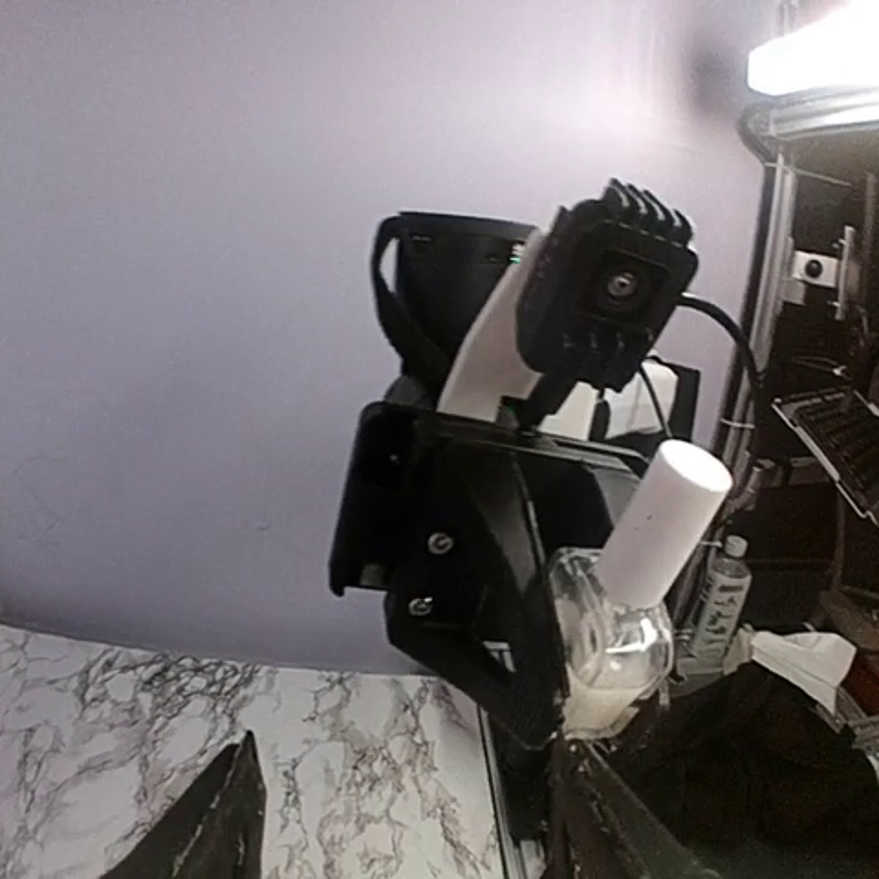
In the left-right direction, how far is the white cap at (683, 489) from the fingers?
Right by 4.9 centimetres.

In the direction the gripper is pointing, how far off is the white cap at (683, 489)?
2.7 centimetres.

